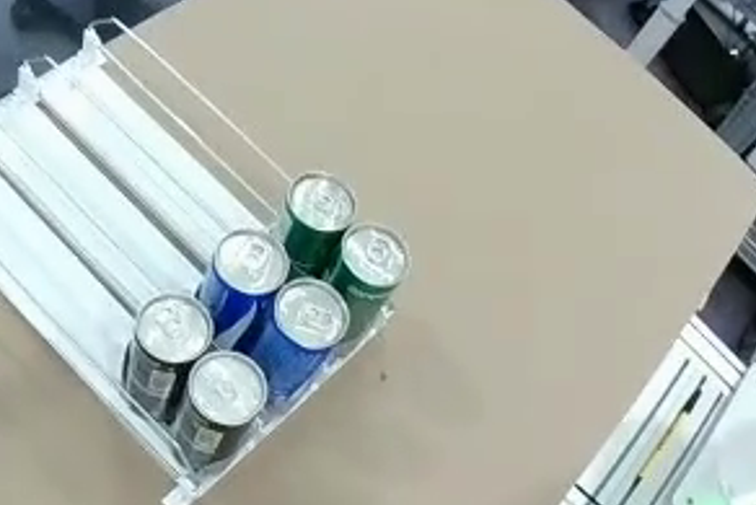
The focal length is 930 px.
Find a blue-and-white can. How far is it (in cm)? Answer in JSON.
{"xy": [247, 273], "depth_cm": 62.3}
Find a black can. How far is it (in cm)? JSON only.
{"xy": [172, 325], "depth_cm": 61.4}
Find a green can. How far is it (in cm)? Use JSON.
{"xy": [374, 260], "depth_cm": 64.9}
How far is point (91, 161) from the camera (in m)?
0.800
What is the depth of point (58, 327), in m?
0.721
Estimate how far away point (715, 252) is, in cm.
92.6
